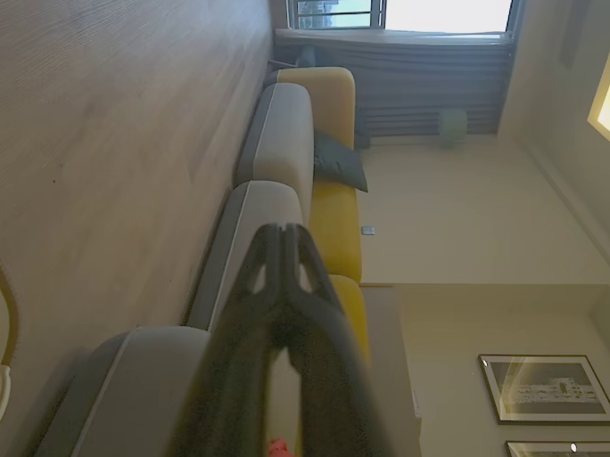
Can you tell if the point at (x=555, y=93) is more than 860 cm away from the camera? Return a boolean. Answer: false
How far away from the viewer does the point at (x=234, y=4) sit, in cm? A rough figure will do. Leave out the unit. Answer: 218
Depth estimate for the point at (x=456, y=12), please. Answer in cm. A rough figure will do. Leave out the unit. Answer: 416
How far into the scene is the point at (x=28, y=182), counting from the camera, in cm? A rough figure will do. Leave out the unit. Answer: 71
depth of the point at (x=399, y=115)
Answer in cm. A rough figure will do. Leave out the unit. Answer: 424
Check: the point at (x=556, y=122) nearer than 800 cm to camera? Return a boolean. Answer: true
